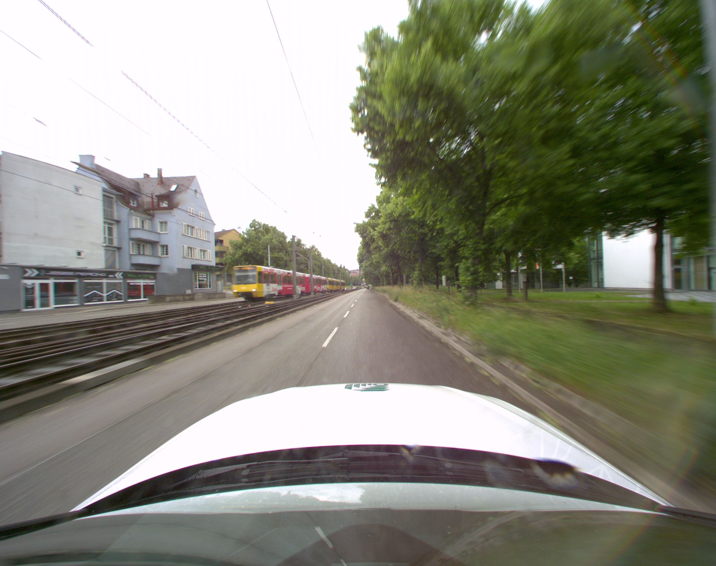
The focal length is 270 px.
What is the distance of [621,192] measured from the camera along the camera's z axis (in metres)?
7.59

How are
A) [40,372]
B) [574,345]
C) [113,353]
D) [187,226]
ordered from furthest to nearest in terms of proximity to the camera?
1. [187,226]
2. [113,353]
3. [40,372]
4. [574,345]

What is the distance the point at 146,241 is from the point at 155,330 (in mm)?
32823

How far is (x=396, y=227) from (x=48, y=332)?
16.8 metres

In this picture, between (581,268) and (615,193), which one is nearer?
(615,193)

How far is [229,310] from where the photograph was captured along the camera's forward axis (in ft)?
56.4

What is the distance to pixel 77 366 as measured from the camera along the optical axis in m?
4.75

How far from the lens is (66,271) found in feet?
72.0

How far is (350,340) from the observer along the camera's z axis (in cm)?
732

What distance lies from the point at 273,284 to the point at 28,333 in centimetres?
1916

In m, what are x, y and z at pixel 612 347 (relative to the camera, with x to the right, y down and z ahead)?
(3.51, 0.92, 3.76)

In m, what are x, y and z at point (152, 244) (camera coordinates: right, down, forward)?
(-27.33, -4.65, 34.74)

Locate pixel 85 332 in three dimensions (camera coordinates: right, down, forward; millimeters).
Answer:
(-9370, 1689, 9055)

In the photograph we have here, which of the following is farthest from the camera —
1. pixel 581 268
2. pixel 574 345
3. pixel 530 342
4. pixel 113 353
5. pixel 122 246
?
pixel 581 268

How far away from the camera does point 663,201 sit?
6886mm

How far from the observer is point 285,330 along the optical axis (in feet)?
29.4

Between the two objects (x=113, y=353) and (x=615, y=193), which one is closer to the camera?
(x=113, y=353)

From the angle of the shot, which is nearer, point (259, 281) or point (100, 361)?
point (100, 361)

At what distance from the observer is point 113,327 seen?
10.2m

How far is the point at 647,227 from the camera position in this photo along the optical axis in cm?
1003

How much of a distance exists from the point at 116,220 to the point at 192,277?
34.0 feet

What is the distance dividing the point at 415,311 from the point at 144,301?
3146 centimetres

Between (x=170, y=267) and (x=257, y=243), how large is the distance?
30.7 m
